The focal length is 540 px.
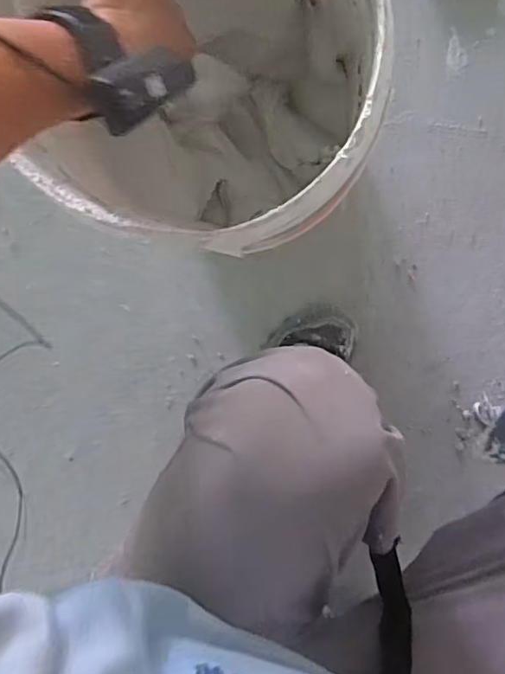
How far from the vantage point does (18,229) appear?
806mm

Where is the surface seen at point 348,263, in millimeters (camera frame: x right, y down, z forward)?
(142, -108, 755)

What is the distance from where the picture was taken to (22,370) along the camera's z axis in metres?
0.821

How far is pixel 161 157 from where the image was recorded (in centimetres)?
58.1

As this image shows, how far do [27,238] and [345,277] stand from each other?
443 millimetres

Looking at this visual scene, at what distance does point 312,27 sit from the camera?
0.550 metres

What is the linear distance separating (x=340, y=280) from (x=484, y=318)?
0.716 ft

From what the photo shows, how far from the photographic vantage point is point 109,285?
788 mm

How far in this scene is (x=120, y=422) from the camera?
83.7 centimetres

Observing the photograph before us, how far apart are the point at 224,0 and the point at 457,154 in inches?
14.22

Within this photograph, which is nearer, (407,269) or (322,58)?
(322,58)

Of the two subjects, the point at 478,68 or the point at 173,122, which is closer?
the point at 173,122

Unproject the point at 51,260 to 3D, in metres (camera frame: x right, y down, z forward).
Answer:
(-0.265, -0.110, 0.797)

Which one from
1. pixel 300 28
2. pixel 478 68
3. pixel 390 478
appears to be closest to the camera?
pixel 390 478

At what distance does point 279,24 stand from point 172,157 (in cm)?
18.1

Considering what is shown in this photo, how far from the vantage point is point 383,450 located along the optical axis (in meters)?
0.310

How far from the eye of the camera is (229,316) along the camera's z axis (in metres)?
0.786

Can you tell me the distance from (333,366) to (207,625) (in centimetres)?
16.1

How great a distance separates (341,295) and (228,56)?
343 mm

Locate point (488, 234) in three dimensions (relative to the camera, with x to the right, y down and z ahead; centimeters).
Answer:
(34.2, -15.0, 71.8)

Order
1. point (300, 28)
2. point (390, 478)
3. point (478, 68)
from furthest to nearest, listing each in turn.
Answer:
point (478, 68) → point (300, 28) → point (390, 478)

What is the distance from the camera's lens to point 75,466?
863mm
